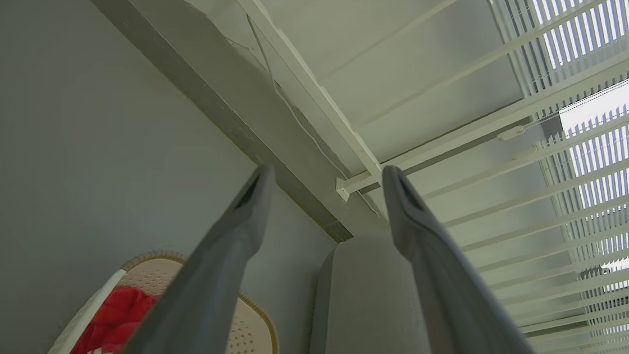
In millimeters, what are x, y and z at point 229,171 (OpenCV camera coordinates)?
(-222, -15, 715)

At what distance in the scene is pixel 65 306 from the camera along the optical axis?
366 mm

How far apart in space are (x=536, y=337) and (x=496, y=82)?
4.913 ft

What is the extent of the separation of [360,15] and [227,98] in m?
0.509

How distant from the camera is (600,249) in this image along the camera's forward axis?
110.0 centimetres

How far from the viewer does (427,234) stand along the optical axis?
0.240 ft

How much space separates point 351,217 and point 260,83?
576mm

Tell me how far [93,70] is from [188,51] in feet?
0.685

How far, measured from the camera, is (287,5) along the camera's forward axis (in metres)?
0.822

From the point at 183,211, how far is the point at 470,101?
3.278 feet

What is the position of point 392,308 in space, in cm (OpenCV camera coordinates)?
(15.7, 26.6, 56.8)

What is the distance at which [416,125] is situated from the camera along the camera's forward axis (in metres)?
1.060

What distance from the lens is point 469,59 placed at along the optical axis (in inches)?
34.98

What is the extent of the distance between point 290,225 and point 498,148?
841 millimetres

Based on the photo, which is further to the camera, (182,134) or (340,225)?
(340,225)

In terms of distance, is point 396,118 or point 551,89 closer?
point 551,89

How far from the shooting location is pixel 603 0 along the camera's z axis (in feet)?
1.869

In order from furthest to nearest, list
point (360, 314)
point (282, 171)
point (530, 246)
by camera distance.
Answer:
point (530, 246) > point (282, 171) > point (360, 314)

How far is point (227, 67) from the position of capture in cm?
75.9

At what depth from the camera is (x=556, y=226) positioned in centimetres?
105.2

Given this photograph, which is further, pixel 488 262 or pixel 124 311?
pixel 488 262

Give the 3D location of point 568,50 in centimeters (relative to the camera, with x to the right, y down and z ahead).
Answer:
(71.9, -35.6, 71.5)

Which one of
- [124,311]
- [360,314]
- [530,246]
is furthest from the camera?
[530,246]
